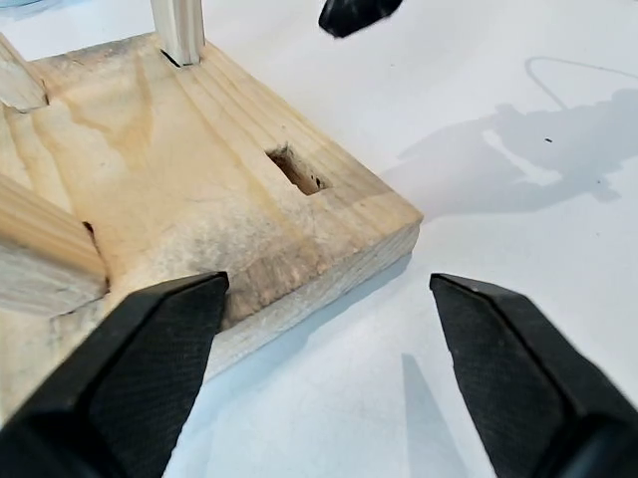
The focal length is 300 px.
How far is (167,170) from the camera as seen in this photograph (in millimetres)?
126

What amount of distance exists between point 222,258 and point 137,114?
10.5cm

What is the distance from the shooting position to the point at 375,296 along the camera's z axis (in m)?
0.126

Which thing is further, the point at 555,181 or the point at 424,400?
the point at 555,181

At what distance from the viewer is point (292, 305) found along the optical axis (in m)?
0.101

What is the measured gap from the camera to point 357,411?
0.333 ft

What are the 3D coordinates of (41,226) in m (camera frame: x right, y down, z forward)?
(-0.077, -0.009, 0.081)

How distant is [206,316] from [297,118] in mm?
110

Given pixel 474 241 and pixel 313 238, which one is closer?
pixel 313 238

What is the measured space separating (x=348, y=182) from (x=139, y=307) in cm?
8.6

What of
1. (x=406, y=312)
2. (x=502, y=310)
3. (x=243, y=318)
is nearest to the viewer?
(x=502, y=310)

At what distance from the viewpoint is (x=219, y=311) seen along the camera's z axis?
0.294 feet

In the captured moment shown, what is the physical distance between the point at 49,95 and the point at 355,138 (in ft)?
0.562

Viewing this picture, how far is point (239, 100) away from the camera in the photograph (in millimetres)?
159

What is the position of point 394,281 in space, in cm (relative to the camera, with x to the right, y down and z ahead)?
(3.0, 0.9, 13.0)

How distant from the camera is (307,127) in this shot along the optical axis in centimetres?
14.4

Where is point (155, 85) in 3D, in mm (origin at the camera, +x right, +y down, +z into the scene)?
(-94, -96, 167)

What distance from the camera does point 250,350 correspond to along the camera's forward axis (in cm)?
10.9

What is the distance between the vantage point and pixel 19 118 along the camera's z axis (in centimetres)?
15.0

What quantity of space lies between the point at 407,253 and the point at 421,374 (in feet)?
0.176

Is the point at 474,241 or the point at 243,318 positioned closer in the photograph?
the point at 243,318

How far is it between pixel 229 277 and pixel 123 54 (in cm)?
18.6

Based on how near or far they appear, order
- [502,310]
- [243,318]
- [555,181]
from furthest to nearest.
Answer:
[555,181], [243,318], [502,310]
